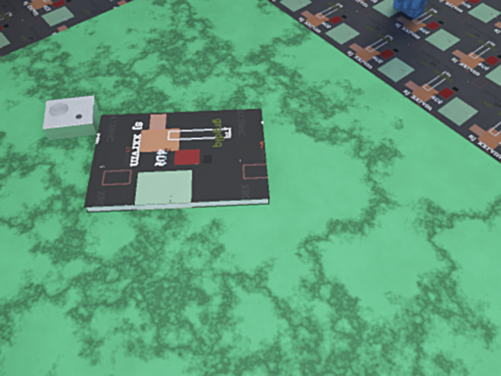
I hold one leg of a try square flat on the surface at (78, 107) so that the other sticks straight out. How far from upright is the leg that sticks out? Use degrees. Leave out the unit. 0
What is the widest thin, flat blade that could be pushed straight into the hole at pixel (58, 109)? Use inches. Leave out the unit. 1.0
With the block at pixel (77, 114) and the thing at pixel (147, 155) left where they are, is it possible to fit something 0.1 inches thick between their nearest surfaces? Yes
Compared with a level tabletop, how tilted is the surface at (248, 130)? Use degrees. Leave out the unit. 0
